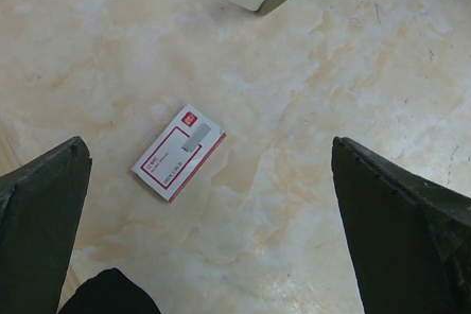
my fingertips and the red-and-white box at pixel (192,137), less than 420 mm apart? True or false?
True
